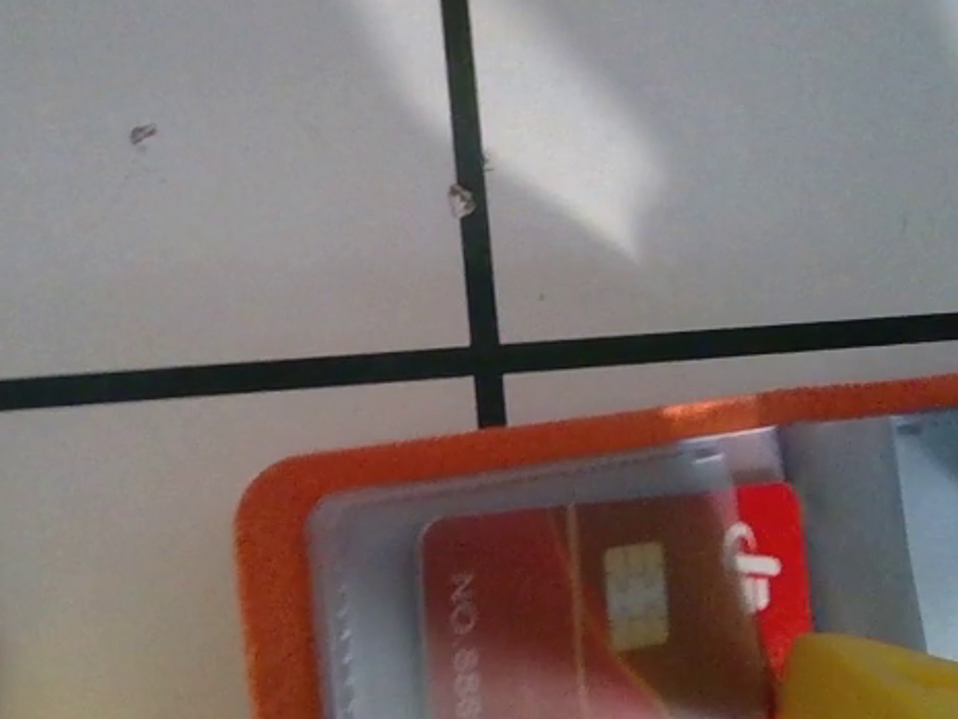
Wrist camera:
Checking alignment with the reddish card @ x=598, y=701: does the arm go left or right?

right

